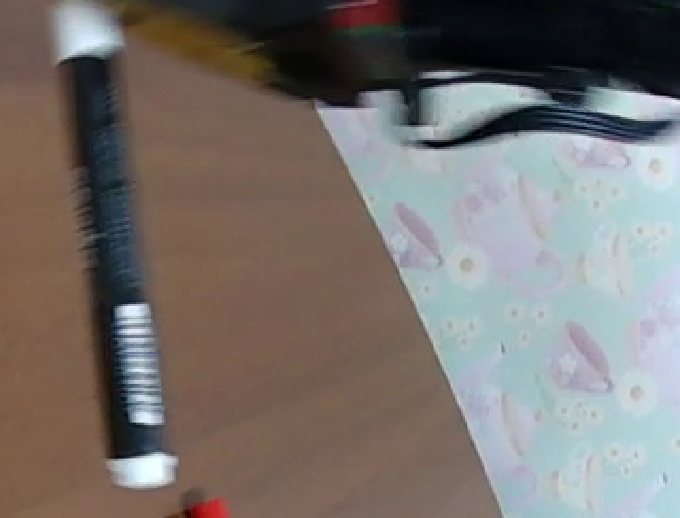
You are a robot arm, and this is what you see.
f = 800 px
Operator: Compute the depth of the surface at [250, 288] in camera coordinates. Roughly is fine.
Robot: around 466 mm
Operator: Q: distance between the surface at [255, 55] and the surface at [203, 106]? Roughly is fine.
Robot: around 352 mm
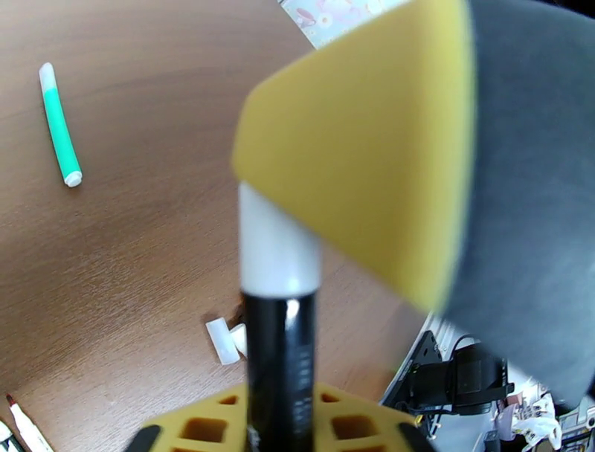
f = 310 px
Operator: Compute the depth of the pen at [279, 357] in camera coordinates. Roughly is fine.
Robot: around 51 mm
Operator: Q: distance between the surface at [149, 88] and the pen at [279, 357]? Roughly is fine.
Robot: around 306 mm
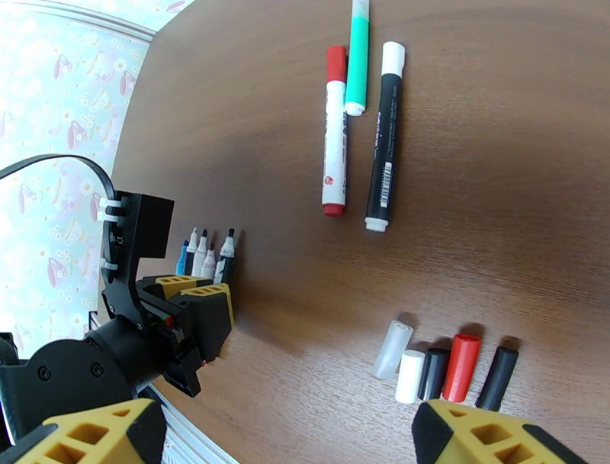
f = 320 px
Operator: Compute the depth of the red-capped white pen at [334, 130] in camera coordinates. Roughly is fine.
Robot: around 220 mm
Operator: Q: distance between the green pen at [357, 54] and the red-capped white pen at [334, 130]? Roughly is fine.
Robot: around 71 mm
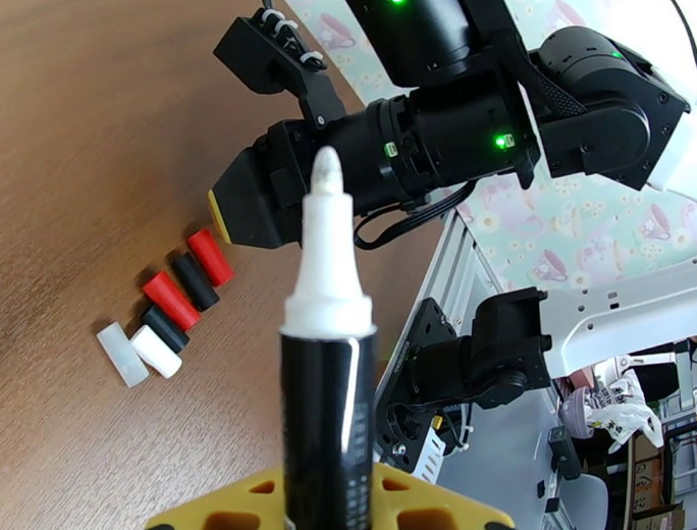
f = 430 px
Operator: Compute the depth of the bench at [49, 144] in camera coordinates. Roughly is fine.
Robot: around 214 mm
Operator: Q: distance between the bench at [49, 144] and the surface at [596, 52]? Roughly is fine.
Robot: around 315 mm
